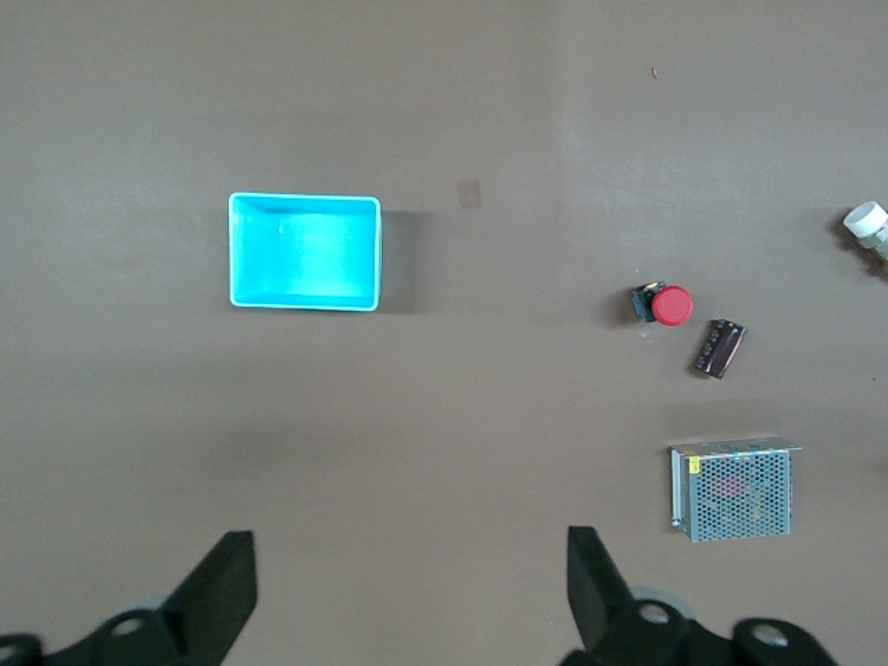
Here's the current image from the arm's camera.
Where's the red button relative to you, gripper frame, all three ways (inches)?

8.9 to the right; 2.5 up; 14.0 forward

